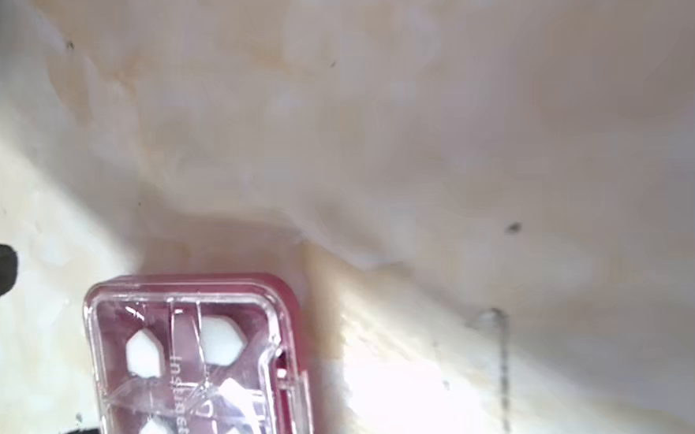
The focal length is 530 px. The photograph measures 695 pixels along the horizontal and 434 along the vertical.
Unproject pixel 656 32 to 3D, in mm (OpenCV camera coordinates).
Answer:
(60, -35, 124)

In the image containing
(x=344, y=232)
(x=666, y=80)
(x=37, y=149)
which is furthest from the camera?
(x=37, y=149)

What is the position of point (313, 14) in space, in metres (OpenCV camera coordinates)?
(-0.010, -0.050, 0.140)

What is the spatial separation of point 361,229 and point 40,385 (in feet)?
0.462

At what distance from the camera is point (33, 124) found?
0.560 ft

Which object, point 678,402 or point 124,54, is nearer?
point 678,402

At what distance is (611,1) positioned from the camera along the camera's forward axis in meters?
0.125

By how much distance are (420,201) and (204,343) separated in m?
0.070

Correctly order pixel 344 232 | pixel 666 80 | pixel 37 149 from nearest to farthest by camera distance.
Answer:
pixel 666 80 → pixel 344 232 → pixel 37 149

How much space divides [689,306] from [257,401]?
10.0cm

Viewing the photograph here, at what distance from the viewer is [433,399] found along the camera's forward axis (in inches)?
5.72

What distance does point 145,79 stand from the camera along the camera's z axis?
156mm

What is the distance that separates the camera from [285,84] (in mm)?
145

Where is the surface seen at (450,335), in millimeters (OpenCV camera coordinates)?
(24, 28, 142)

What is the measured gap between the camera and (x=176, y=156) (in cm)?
15.6

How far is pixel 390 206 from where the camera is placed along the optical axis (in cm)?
14.2

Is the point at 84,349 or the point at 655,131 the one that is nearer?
the point at 655,131

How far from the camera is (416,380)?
14.6 cm

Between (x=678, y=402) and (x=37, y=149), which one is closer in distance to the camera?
(x=678, y=402)

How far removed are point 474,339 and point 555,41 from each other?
66 mm

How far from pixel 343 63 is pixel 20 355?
6.36 inches

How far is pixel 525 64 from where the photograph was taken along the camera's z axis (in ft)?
0.428

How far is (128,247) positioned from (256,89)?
6.7cm
